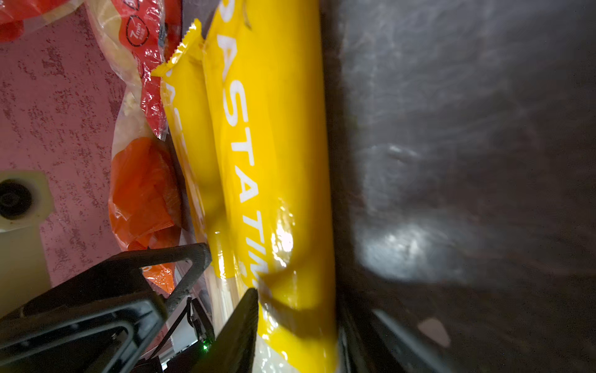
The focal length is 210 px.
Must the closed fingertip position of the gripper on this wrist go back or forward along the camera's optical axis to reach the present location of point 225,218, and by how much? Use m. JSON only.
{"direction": "forward", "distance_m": 0.051}

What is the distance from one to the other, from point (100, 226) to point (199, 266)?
0.449m

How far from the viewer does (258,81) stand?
6.7 centimetres

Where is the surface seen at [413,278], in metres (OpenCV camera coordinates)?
(0.039, 0.030, 0.069)

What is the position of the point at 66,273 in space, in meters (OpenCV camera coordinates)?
(-0.468, 0.177, 0.430)

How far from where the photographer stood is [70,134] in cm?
39.7

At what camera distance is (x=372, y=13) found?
0.061 m

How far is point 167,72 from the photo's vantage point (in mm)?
137

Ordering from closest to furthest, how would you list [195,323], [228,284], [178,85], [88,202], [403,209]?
[403,209] → [178,85] → [228,284] → [195,323] → [88,202]

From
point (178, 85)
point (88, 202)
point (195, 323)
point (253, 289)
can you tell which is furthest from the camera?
point (88, 202)

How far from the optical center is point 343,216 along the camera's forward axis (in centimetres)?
8.6

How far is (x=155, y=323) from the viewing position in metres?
0.096

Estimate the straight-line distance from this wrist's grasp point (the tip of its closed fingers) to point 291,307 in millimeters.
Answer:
13

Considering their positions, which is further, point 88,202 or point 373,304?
point 88,202

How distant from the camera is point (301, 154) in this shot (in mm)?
69

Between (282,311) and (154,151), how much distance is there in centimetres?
28.6

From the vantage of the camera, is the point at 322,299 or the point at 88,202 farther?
the point at 88,202

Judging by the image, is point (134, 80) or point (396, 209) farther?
point (134, 80)

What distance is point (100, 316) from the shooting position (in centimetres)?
9.1

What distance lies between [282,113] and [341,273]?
2.72 inches

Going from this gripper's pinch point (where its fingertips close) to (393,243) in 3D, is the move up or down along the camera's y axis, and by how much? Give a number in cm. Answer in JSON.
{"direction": "up", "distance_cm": 3.1}

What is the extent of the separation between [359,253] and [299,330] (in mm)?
37

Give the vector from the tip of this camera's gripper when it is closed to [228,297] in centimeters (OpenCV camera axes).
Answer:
(-4.8, 3.1, 6.3)

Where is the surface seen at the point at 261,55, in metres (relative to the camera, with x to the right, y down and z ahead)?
(-0.010, -0.036, 0.064)

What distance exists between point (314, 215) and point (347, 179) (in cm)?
1.9

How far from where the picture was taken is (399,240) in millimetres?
70

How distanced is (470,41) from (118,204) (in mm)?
298
